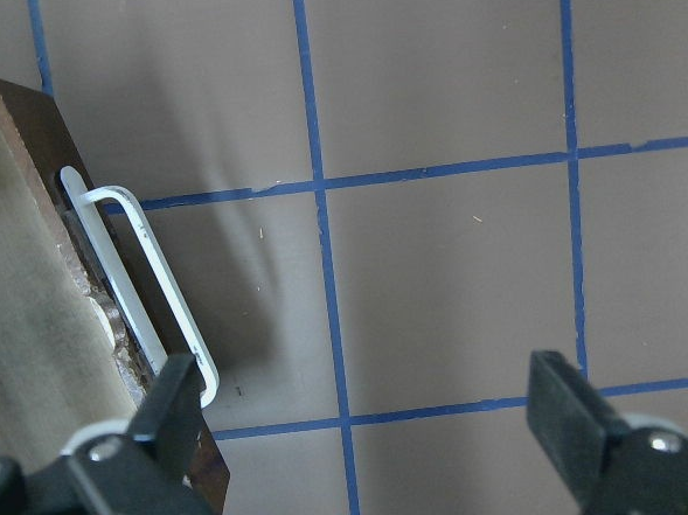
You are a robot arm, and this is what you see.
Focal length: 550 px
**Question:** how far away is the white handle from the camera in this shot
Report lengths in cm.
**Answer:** It's 35.3 centimeters away.

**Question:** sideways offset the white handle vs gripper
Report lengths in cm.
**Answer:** Close to 17.2 centimeters to the left.

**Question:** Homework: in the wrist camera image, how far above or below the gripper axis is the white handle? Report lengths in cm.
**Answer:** Offset is 1.9 centimeters up.

